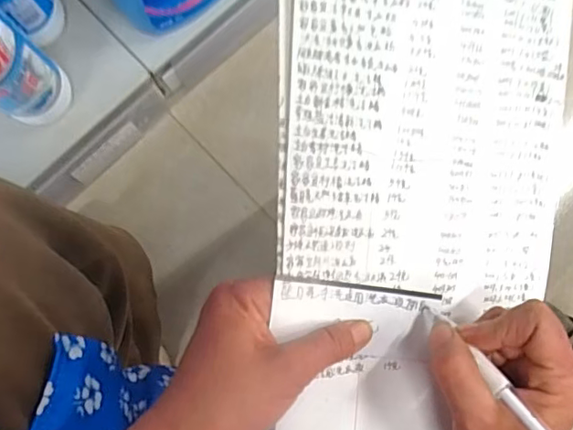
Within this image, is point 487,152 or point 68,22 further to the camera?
point 68,22

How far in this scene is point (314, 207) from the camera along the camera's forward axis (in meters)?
0.285

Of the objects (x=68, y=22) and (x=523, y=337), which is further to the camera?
(x=68, y=22)

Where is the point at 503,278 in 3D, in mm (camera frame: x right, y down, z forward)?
(124, 36, 302)

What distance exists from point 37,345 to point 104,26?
0.490 meters

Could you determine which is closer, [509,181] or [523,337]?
[523,337]

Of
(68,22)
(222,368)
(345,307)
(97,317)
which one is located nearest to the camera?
(222,368)

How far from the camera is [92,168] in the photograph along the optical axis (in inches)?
28.84

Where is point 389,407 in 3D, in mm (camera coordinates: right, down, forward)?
(57, 106, 292)

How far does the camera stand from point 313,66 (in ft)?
0.946

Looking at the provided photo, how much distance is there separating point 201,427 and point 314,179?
0.129 m

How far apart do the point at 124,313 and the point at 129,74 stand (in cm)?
33.1

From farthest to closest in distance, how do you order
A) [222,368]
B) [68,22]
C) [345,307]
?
[68,22]
[345,307]
[222,368]

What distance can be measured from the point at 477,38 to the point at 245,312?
0.629ft

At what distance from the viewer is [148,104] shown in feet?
2.392

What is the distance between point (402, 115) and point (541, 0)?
0.107 m

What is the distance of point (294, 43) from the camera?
288mm

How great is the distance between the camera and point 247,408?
0.773ft

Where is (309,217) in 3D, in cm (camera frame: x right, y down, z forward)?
(1.3, 0.2, 28.4)

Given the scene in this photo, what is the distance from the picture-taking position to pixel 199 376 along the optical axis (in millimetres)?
242

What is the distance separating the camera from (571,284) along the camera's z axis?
0.795 metres

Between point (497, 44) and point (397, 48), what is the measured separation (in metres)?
0.060

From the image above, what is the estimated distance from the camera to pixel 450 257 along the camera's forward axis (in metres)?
0.297
